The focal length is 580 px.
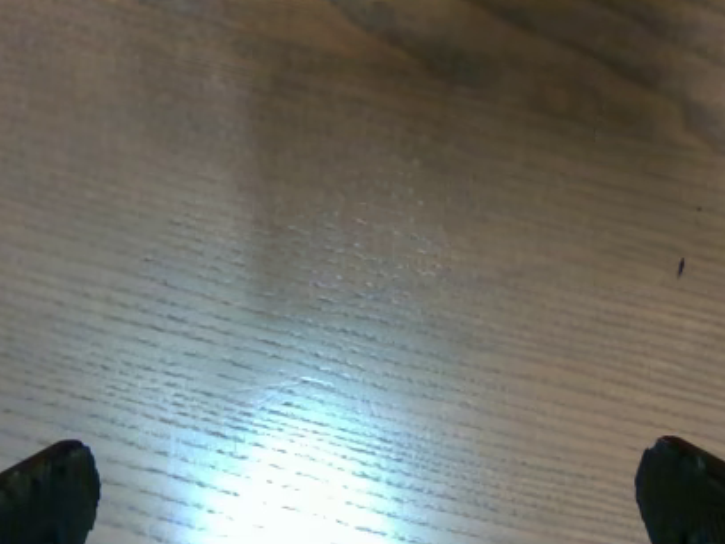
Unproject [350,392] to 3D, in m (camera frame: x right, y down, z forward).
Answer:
(-0.004, 0.037, 0.181)

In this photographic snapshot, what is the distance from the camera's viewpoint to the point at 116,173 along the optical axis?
16.8cm

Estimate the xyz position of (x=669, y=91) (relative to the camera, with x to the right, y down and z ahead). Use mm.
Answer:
(91, -54, 169)

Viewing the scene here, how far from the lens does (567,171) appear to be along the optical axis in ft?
0.563

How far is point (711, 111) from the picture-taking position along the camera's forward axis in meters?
0.170

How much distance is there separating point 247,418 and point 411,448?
0.052 m

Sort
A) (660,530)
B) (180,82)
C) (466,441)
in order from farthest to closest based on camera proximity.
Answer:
(466,441) → (180,82) → (660,530)

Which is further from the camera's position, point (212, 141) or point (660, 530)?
point (212, 141)

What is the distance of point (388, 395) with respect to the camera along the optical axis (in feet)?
0.595

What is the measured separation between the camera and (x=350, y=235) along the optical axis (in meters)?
0.173

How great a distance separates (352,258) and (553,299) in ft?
0.208

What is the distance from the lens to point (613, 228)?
0.574 ft

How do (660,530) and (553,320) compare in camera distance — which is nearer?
(660,530)

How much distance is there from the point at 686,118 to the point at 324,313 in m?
0.124

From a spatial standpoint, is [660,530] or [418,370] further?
[418,370]

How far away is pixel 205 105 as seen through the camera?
0.166 m

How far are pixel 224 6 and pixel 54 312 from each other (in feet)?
0.337

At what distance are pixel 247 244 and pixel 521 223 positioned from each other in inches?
3.24

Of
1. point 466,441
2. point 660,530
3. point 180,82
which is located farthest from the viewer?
point 466,441

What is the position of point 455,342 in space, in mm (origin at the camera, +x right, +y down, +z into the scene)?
(29, 22, 179)

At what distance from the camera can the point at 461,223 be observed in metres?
0.173

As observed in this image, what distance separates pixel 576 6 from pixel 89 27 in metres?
0.139

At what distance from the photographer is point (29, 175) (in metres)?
0.167
